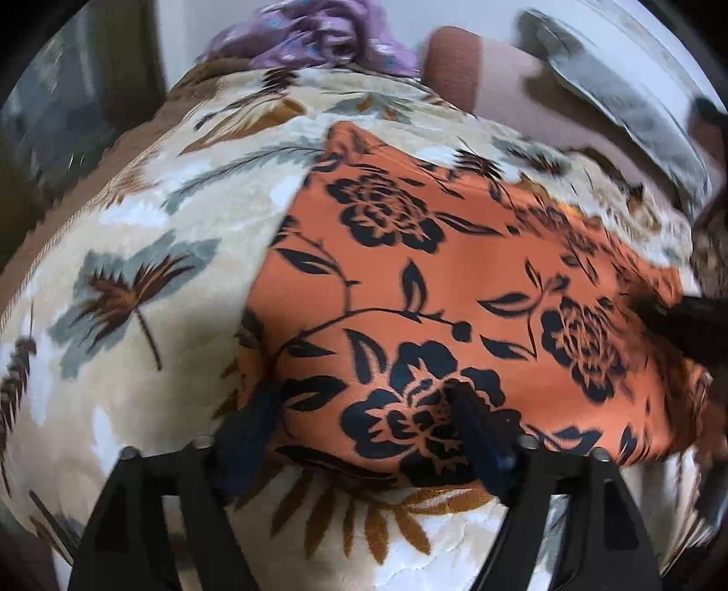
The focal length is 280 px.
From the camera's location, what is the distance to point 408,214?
167 mm

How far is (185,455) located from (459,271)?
5.86 inches

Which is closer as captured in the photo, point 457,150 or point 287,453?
point 287,453

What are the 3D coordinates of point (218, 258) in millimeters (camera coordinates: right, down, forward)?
(-93, -35, 161)

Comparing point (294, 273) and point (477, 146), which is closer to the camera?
point (294, 273)

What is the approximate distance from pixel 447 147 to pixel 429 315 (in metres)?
0.273

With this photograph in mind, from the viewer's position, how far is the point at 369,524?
0.098 metres

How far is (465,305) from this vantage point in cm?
13.3

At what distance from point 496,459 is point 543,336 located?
0.088 metres

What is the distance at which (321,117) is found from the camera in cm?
29.4

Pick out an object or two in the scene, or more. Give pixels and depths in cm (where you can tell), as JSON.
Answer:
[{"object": "cream blanket", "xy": [136, 254], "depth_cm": 16.2}, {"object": "orange garment", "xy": [455, 282], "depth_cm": 14.1}, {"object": "crumpled purple cloth", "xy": [314, 36]}]

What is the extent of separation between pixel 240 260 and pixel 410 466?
15.0cm

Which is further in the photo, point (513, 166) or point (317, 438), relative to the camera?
point (513, 166)

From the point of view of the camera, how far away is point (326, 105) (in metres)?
0.309

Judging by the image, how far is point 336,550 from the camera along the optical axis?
0.089 m

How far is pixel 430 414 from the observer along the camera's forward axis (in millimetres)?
103

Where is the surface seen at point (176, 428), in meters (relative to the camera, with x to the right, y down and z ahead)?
(-0.092, 0.057, 0.107)

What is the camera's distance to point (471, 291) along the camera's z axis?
13.8 cm
